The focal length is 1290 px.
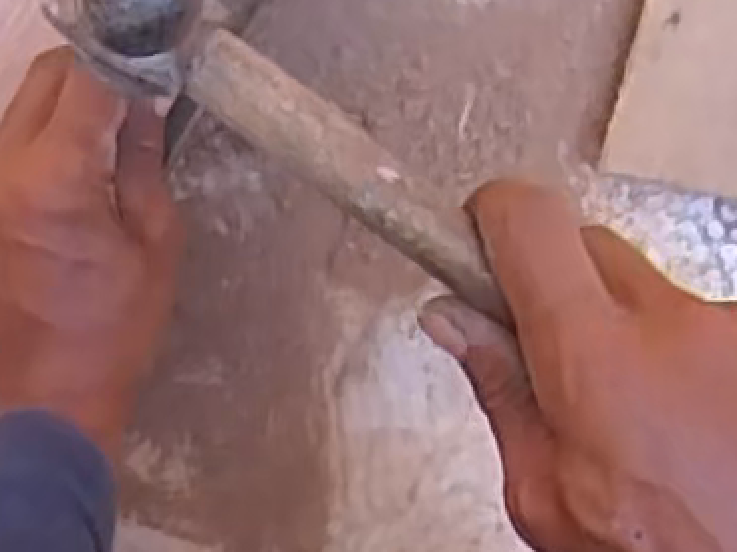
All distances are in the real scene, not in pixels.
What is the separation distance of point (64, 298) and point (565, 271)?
158mm

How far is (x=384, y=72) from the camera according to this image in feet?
1.79

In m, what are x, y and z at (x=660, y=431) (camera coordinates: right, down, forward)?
(0.066, 0.035, 0.304)

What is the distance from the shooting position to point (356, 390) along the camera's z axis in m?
0.56

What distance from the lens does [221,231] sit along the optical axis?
0.55 m

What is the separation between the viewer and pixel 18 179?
0.38 metres

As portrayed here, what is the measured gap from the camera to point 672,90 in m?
0.54

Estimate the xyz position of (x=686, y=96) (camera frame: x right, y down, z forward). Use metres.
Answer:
(0.128, -0.073, 0.541)

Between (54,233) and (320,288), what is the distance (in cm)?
19.0

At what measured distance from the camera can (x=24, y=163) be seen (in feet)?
1.25

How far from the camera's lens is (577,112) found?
0.56 meters

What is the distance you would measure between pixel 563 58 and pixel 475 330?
25.1 centimetres

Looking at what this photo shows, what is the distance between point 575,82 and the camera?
55.9 cm

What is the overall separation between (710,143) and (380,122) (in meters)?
0.13

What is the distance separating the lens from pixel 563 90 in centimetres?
55.9

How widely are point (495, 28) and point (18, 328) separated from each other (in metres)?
0.26

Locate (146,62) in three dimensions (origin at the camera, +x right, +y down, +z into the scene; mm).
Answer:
(-53, -51, 305)

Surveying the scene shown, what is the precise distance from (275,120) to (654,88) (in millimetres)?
274
